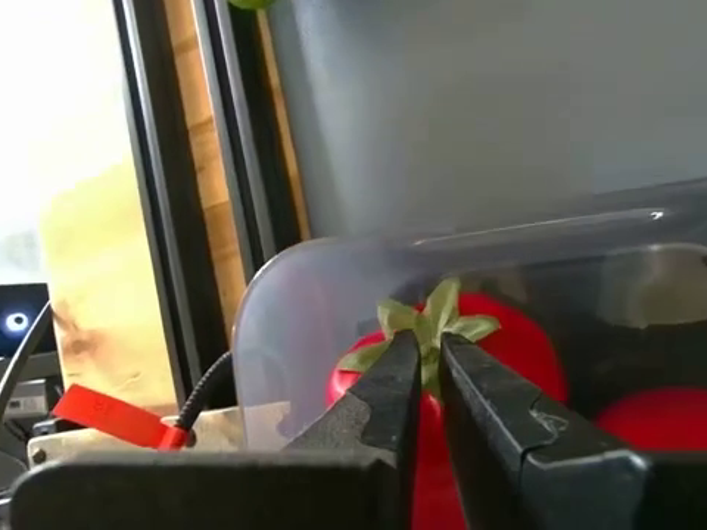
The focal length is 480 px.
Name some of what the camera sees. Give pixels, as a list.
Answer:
- small clear-walled tub [279, 317]

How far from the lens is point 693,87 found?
0.526ft

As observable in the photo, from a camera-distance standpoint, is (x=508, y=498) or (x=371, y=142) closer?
(x=508, y=498)

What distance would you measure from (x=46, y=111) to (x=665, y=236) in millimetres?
350

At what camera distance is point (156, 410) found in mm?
265

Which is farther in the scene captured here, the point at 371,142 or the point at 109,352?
the point at 109,352

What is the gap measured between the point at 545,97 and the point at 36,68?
0.316m

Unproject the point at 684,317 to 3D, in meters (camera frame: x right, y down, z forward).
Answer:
(0.108, 0.017, 0.147)

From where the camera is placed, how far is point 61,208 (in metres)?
0.306

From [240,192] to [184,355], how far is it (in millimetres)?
85

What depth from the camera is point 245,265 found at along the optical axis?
0.766 ft

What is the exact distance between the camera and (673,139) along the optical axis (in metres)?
0.165

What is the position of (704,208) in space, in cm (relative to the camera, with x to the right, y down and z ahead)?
(11.4, -1.8, 14.6)

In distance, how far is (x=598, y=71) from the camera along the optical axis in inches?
7.01

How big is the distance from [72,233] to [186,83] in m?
0.122

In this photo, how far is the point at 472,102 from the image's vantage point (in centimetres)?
20.5

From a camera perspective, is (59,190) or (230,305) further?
(59,190)

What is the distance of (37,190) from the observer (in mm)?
318
